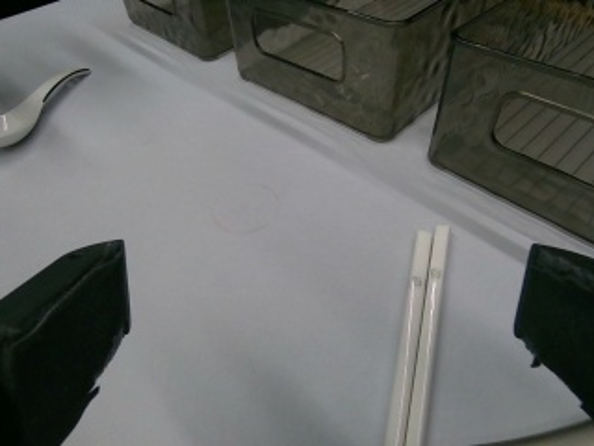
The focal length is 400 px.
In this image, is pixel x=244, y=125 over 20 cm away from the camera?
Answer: Yep.
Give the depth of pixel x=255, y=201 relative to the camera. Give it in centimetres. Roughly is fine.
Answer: Roughly 24 cm.
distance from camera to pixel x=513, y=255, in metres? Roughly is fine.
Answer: Roughly 0.20 m.
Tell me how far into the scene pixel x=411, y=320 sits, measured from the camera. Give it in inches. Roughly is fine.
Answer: Roughly 7 in.
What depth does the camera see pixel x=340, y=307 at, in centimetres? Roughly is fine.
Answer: Roughly 19 cm.
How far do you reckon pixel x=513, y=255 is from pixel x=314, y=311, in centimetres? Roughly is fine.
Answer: Roughly 10 cm.
